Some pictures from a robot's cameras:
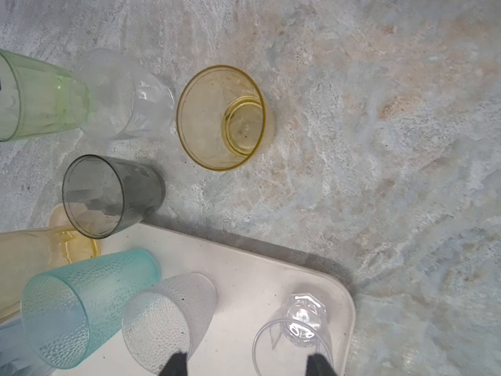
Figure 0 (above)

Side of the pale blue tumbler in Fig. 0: left.
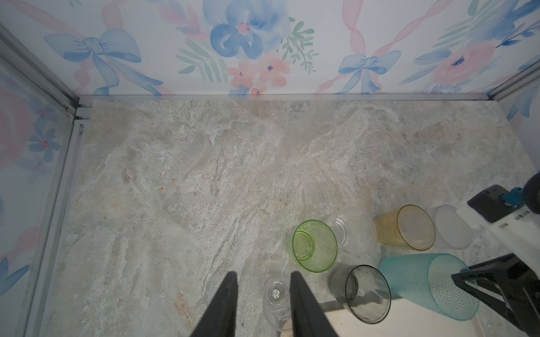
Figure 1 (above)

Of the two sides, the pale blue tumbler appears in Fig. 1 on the right.
